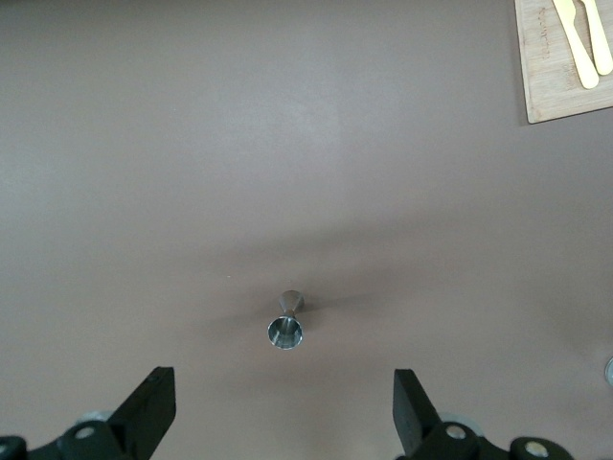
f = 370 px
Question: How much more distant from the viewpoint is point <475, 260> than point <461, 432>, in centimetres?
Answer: Point <475, 260> is 49.5 centimetres farther back.

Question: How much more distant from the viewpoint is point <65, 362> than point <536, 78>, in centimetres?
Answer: Point <65, 362> is 11.4 centimetres farther back.

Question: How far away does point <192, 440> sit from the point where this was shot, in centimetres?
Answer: Roughly 66.9 centimetres.

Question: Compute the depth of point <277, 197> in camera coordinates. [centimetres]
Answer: It's roughly 58.1 centimetres from the lens.

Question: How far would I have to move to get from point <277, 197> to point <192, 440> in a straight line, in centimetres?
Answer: They're about 47.0 centimetres apart.

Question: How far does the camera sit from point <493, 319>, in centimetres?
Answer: Roughly 61.7 centimetres.

